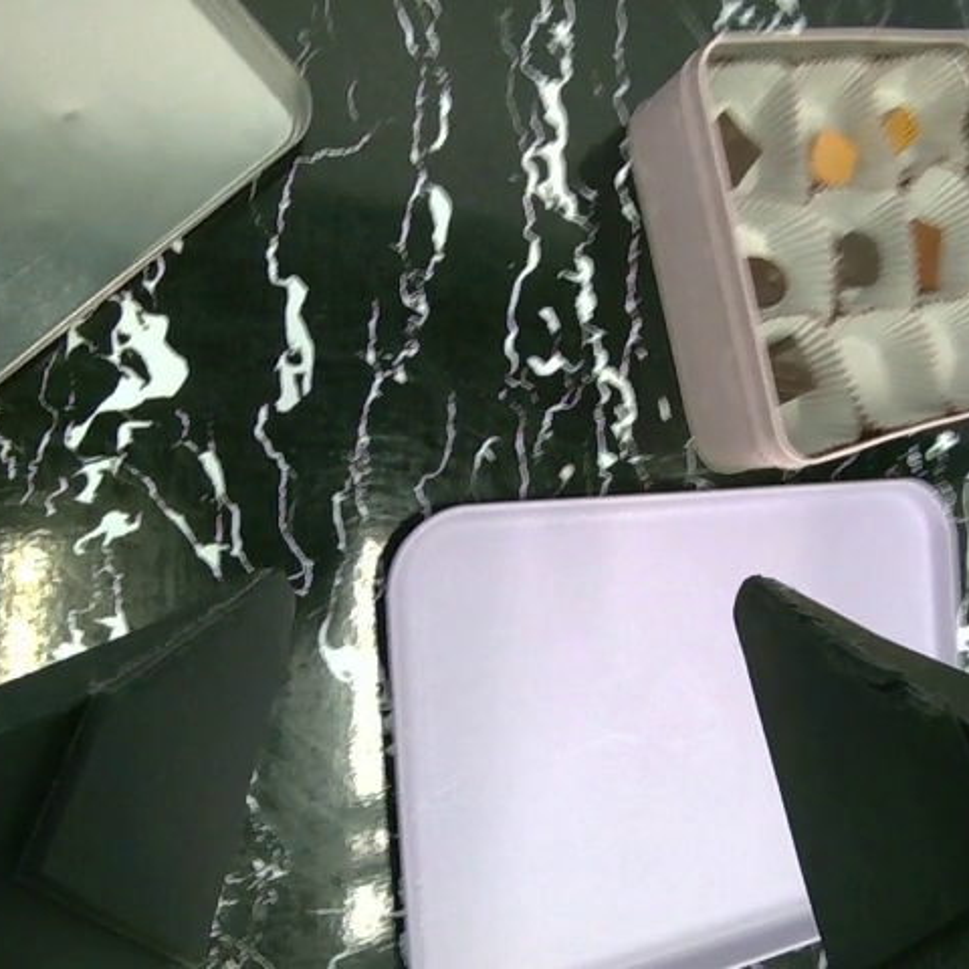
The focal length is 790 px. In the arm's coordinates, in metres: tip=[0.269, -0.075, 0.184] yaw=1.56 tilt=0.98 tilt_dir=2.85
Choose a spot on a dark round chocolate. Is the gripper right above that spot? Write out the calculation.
Dark round chocolate: pixel (854, 251)
Where the gripper would land: (347, 565)
Gap right in the image ~ 0.244 m
Gap up in the image ~ 0.157 m
Image right, in the arm's axes = (cos(yaw), sin(yaw)) = (cos(1.56), sin(1.56)) = (0.011, 1.000)
Image up, in the arm's axes = (-sin(yaw), cos(yaw)) = (-1.000, 0.011)
Move = gap right * image right + gap up * image up = 0.244 * (0.011, 1.000) + 0.157 * (-1.000, 0.011) = (-0.154, 0.246) m
Goal = tip + move = (0.269, -0.075) + (-0.154, 0.246) = (0.115, 0.171) m
Length of the move = sqrt((-0.154)**2 + 0.246**2) = 0.290 m
Lined up (within 0.02 m)? 0.290 >= 0.02, so no
